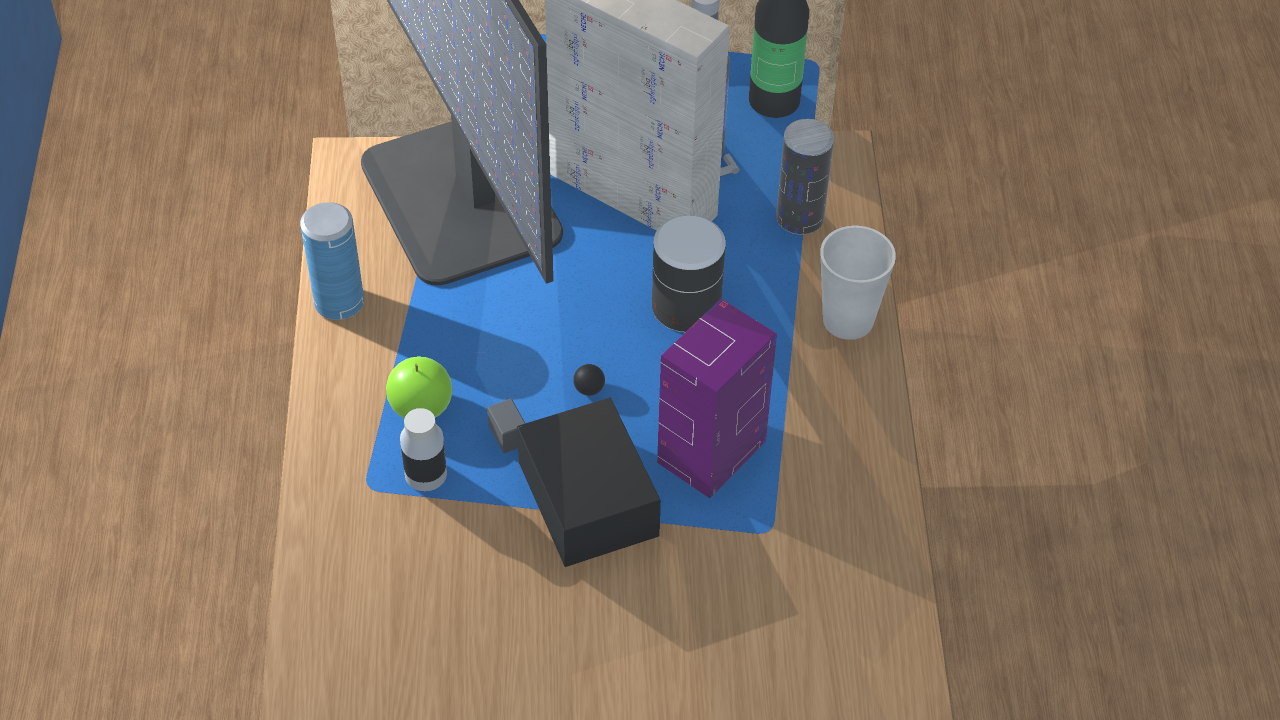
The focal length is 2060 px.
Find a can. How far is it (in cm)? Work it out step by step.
Location: (804, 176)
Opposite edges: (780, 173), (828, 179)
Apparent span = √((828 - 780)² + (179 - 173)²) = 48 px
Actual span ≈ 5.2 cm
Depth = focal length × actual span / apparent span = 2060 × 5.2 / 48 = 223.2 cm
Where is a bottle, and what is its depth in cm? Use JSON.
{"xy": [423, 451], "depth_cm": 199.8}
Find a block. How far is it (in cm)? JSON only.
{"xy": [505, 424], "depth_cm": 205.8}
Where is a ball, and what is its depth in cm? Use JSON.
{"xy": [589, 379], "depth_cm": 210.0}
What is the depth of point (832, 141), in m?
2.172
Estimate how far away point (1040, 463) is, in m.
3.031
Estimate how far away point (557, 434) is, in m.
2.014
